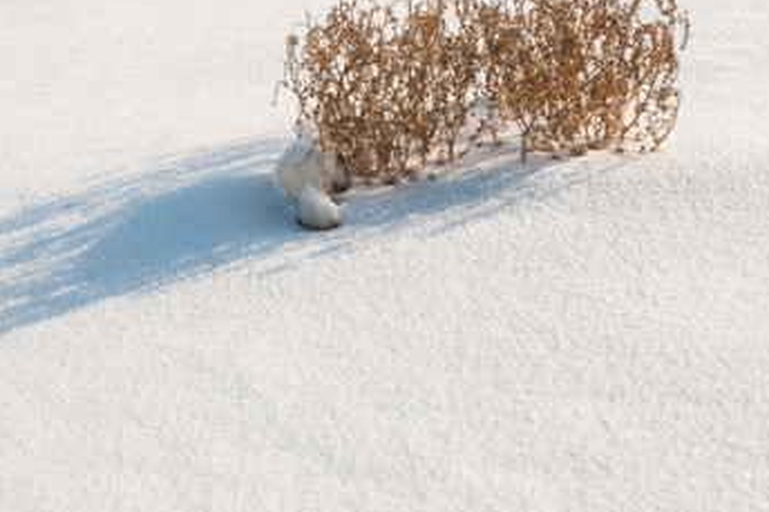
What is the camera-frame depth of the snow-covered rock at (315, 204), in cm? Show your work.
Edges: (312, 185), (312, 230)
True size across the line of sight ≈ 12.2 cm
Size in the image = 230 - 185 = 45 px
Focal length ≈ 1010 px
Depth = focal length * true size / size in the image = 1010 * 12.2 / 45 = 273.8 cm
